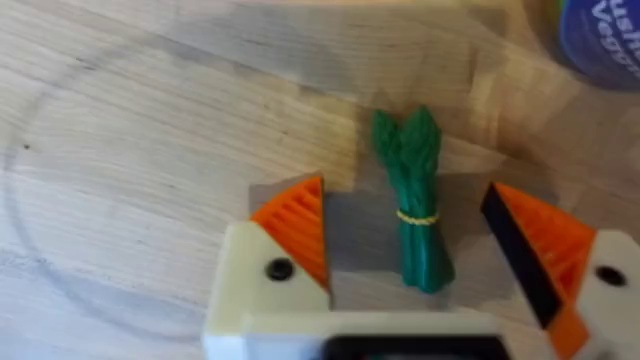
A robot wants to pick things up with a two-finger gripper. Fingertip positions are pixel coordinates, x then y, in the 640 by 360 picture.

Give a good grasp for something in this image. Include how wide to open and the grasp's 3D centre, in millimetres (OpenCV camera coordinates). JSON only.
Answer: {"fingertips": [[371, 206], [450, 190]], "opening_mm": 42, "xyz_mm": [50, 8, 193]}

